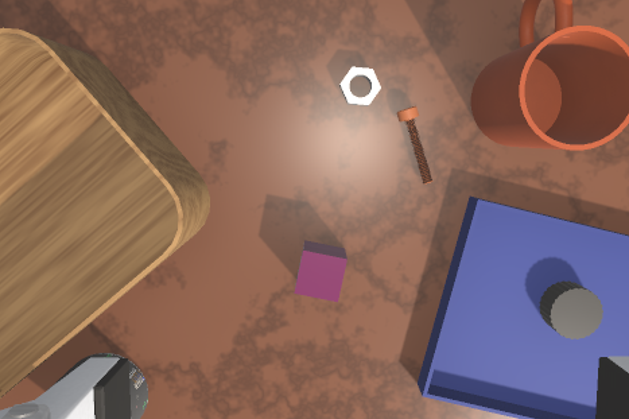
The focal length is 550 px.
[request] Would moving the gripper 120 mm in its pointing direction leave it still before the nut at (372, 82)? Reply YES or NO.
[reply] YES
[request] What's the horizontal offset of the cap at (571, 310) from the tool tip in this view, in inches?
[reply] right: 6.9 in
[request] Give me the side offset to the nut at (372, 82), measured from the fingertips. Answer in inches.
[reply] right: 1.1 in
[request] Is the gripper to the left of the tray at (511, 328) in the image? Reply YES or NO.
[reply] YES
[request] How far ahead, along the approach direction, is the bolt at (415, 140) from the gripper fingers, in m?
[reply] approximately 0.280 m
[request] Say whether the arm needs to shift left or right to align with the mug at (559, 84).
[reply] right
